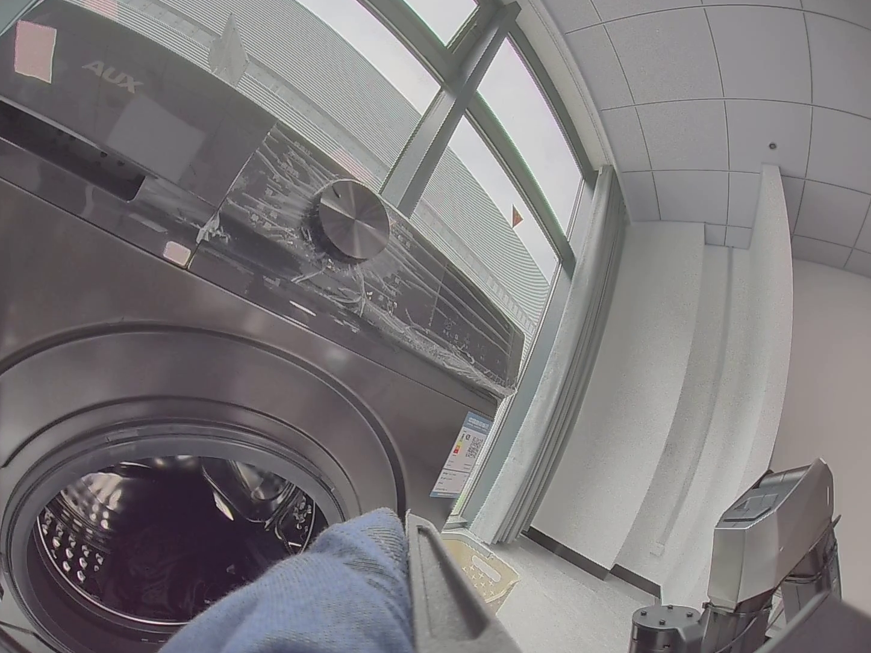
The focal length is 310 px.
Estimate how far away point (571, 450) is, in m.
2.087
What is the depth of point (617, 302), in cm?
218.1
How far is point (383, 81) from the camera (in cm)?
101.1
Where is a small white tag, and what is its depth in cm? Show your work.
Position in the image: (464, 456)
Edges: (444, 497), (481, 416)
Span in the image = √((481 − 444)² + (497 − 416)²) = 89 px
True span ≈ 11.0 cm
Distance = focal length × true span / span in the image = 310 × 11.0 / 89 = 38.3 cm
